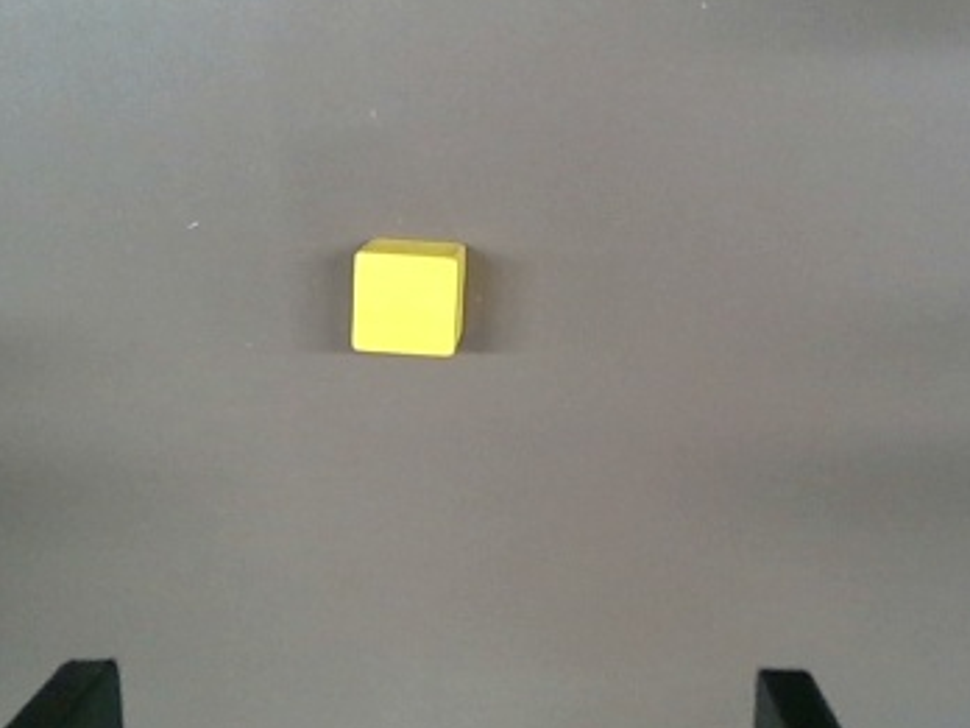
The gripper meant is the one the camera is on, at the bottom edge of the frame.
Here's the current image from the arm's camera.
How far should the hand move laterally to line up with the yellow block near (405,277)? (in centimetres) 4.0 cm to the left
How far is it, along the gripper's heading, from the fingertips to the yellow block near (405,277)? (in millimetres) 360 mm
